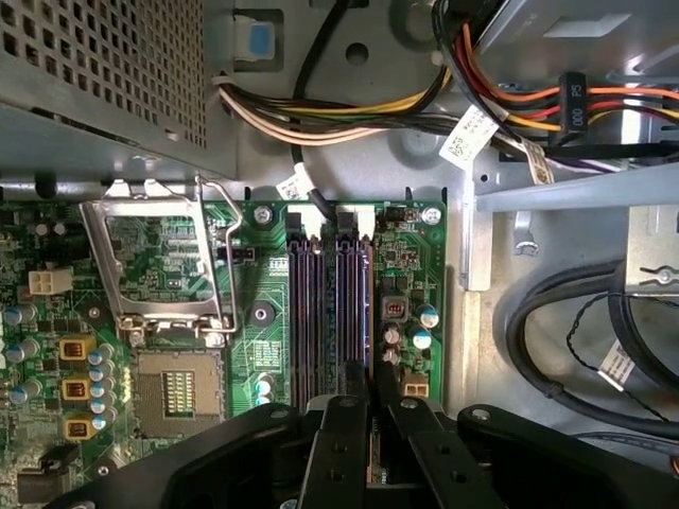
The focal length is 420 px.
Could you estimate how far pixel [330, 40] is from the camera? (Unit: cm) Looks like 18.2 centimeters.
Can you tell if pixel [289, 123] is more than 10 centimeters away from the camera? Yes.
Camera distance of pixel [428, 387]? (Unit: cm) Looks like 17.5 centimeters.
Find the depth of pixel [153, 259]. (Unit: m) Somewhere near 0.183 meters.
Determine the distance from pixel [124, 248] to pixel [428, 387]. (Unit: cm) 14.3 centimeters or so.
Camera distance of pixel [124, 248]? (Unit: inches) Depth: 7.1 inches.
